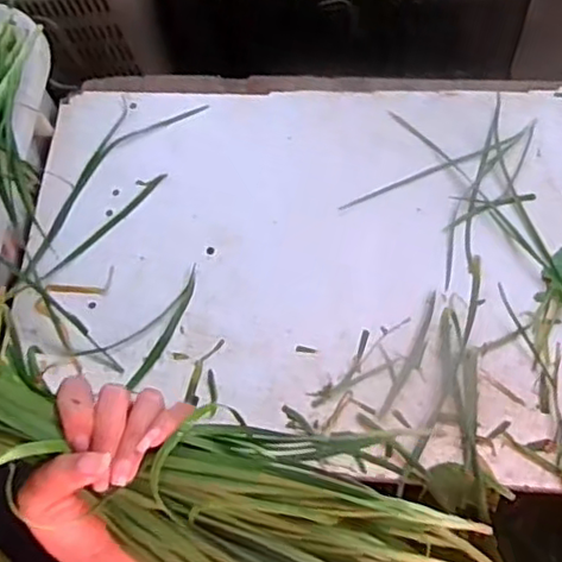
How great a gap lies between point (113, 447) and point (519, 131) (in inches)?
19.91

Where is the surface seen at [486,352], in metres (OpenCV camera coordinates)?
(0.175, 0.061, 0.587)

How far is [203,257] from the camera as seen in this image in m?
0.65

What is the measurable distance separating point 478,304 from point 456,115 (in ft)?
0.64

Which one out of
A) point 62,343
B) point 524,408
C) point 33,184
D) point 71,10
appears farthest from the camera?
point 71,10

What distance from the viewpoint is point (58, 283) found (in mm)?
649

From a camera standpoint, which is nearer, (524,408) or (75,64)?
(524,408)

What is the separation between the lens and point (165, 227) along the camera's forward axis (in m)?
0.67

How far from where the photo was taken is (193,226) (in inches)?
26.18

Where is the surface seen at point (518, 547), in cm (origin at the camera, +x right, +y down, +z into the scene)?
(25.6, 28.6, 73.6)

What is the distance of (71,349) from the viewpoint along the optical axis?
62.9 cm

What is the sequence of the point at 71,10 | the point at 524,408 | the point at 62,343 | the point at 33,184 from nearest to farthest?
the point at 524,408
the point at 62,343
the point at 33,184
the point at 71,10

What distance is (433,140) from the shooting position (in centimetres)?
67.0

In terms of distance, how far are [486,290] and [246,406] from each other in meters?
0.23

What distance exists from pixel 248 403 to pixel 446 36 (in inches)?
21.55

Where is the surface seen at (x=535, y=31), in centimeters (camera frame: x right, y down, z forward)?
(37.3, -36.4, 101.8)

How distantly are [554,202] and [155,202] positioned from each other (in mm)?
374

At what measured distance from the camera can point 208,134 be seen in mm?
703

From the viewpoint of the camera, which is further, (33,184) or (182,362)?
(33,184)

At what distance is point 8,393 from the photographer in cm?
31.7

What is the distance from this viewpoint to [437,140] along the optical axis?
0.67m

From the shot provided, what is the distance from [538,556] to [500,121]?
46.3 cm
